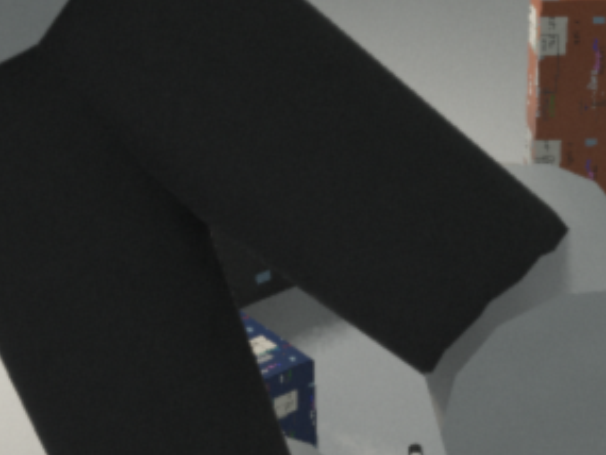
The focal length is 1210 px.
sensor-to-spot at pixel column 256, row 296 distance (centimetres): 113
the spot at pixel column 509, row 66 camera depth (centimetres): 176
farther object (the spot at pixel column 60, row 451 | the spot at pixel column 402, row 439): spot at pixel column 402, row 439
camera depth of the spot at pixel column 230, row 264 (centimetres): 110
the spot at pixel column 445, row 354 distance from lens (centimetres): 43
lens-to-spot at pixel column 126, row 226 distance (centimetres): 40
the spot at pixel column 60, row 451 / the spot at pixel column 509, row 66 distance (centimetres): 141
